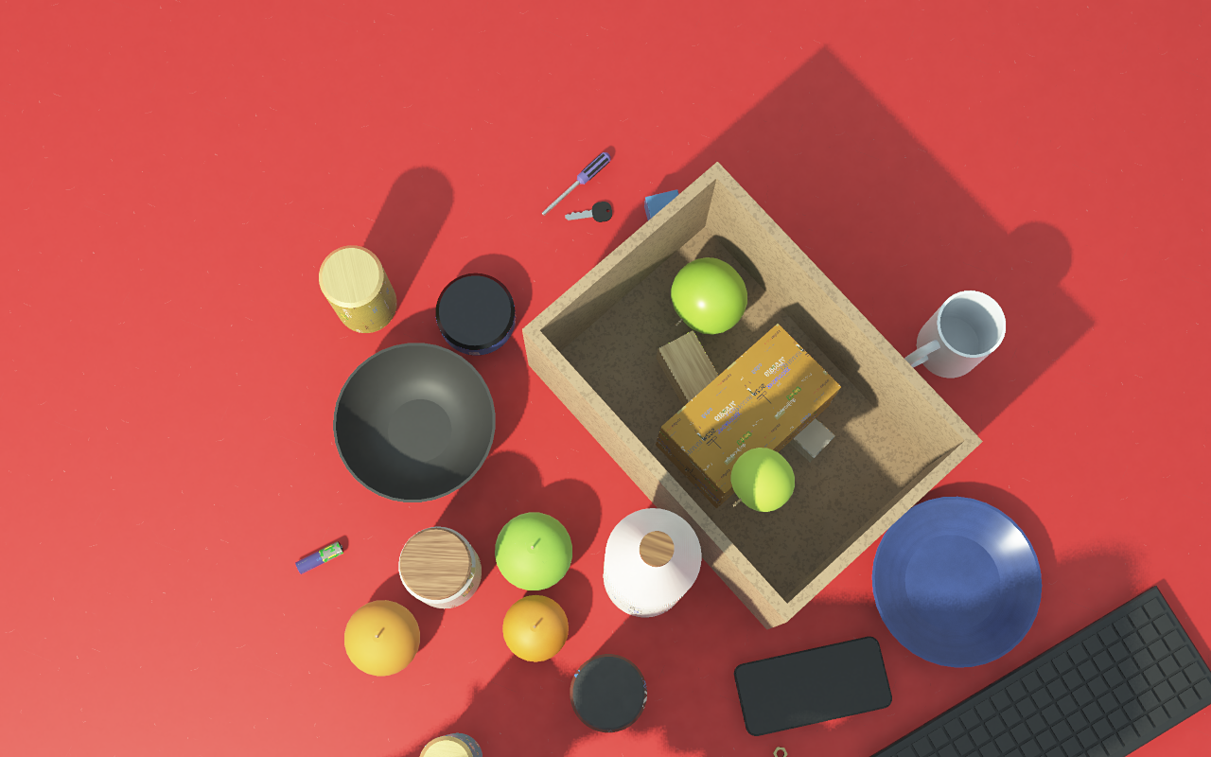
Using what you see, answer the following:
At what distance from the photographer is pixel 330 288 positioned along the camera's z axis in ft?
5.255

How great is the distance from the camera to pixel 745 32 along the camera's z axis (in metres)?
1.791

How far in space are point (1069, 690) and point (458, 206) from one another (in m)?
0.830

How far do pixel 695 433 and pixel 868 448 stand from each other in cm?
22.8

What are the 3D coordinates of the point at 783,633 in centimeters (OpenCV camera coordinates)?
(18.7, 26.8, 165.8)

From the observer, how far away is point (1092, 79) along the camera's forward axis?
1.784 m

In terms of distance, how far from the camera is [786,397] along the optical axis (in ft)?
5.229

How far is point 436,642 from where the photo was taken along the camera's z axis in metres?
1.653

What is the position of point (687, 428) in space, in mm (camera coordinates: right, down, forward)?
(82, 50, 1577)

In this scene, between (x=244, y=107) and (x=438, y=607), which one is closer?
(x=438, y=607)

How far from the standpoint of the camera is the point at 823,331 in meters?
1.657

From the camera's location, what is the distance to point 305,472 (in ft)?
5.535

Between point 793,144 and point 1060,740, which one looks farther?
point 793,144

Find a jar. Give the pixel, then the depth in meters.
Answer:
(440, 568), 1.552 meters

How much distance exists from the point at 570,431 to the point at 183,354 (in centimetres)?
42.8

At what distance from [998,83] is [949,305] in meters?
0.294

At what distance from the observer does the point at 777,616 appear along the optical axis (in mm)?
1518

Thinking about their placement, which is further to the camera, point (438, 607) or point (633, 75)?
point (633, 75)
